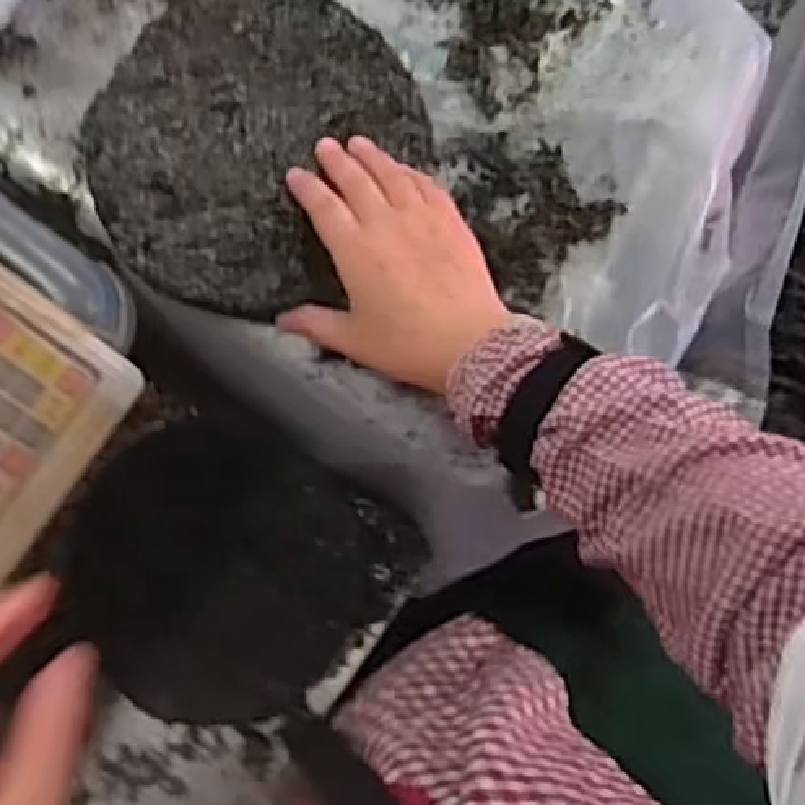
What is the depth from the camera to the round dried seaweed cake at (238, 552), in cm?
73.8
